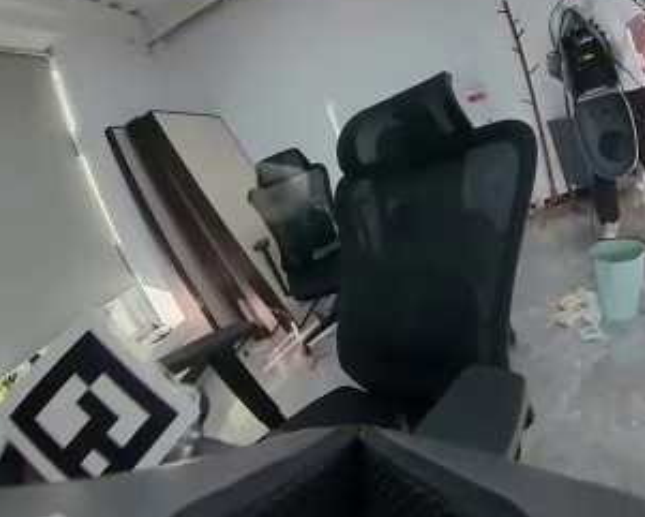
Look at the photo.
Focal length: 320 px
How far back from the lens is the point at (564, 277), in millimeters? 1507 millimeters
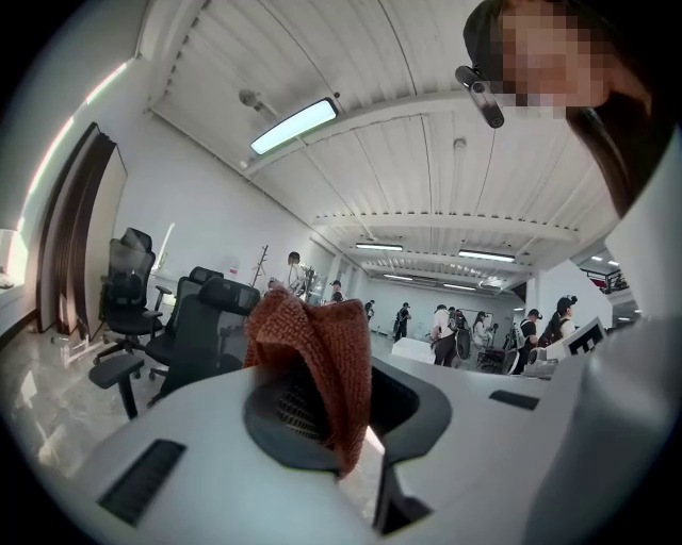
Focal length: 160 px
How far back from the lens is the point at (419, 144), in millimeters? 1456 millimeters
